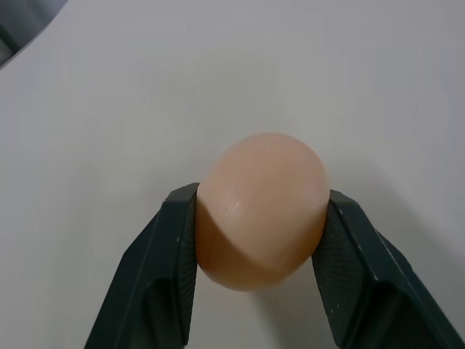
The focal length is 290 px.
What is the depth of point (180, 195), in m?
0.081
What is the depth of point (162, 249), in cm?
6.3
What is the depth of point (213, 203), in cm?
7.8
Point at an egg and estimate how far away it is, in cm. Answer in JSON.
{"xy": [261, 210], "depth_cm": 7.3}
